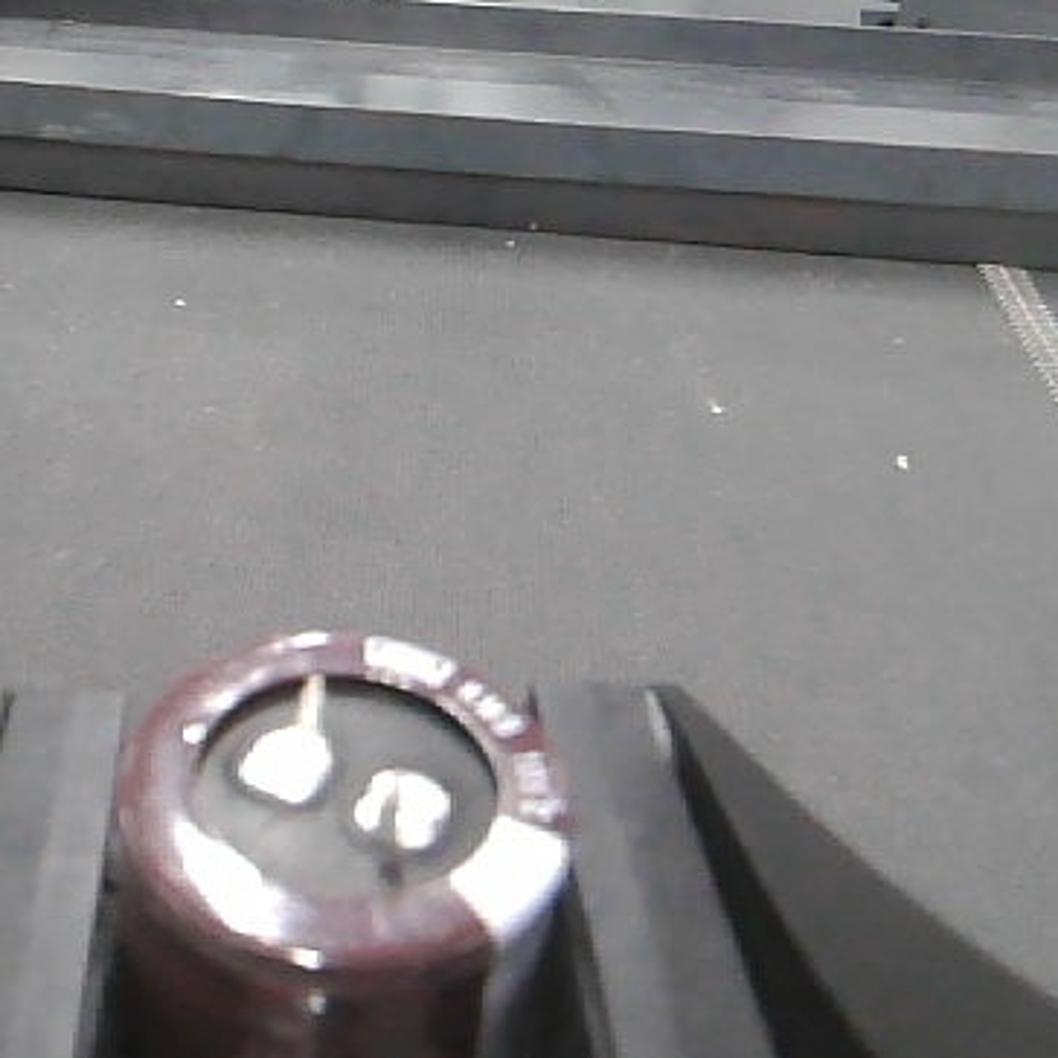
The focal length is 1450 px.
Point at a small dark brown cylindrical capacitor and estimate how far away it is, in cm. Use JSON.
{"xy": [341, 812], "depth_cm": 9.1}
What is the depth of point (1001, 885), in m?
0.535
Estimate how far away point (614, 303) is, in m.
0.846
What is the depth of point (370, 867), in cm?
8.8
